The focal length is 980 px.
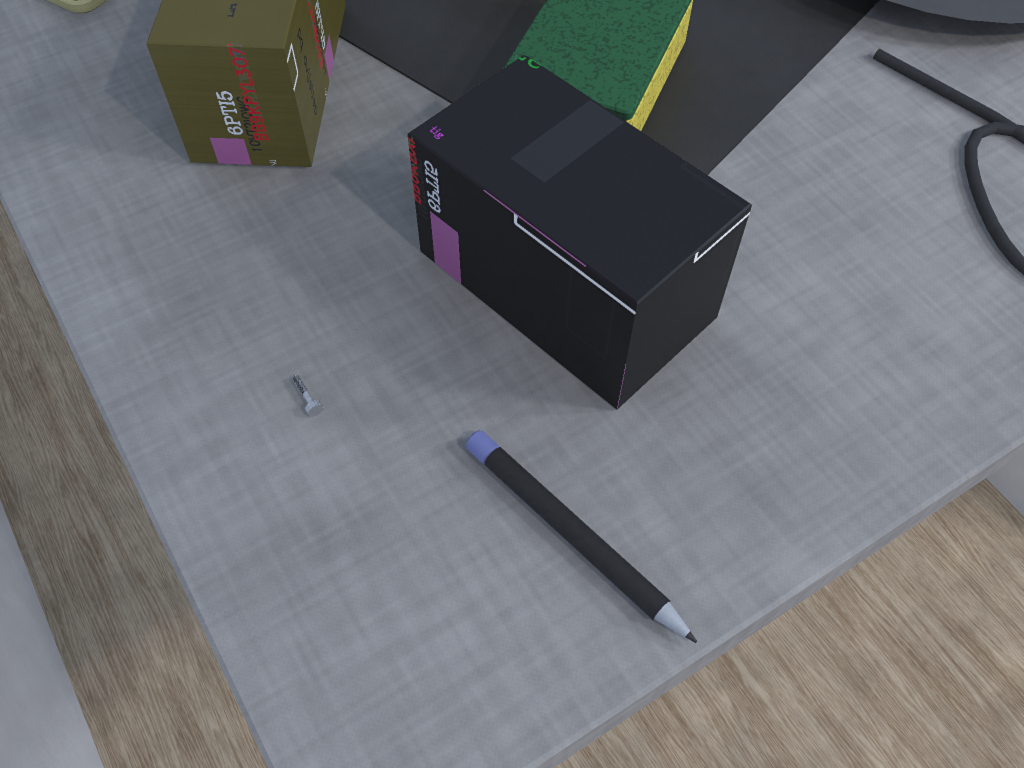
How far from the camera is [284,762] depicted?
0.341 metres

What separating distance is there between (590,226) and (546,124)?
0.057 m

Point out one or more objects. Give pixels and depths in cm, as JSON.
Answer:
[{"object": "box", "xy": [574, 225], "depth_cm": 37.2}, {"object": "pen", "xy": [577, 533], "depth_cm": 37.6}]

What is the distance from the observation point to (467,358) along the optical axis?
1.412ft

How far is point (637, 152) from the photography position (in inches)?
15.47

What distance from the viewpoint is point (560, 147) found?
0.394 metres

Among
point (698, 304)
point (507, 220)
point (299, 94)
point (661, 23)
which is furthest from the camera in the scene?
point (661, 23)

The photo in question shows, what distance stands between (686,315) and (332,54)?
253mm

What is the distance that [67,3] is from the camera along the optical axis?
21.52 inches

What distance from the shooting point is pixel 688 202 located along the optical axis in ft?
1.243

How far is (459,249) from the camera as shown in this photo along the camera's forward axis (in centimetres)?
43.0

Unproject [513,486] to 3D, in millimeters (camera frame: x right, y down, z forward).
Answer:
(1, 41, 389)

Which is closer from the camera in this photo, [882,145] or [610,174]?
[610,174]

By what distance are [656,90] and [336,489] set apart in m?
0.264

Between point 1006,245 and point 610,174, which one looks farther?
point 1006,245

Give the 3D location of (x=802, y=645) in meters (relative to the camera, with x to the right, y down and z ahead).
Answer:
(0.327, 0.295, 1.108)

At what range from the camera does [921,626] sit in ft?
3.675

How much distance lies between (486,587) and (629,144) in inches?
7.25
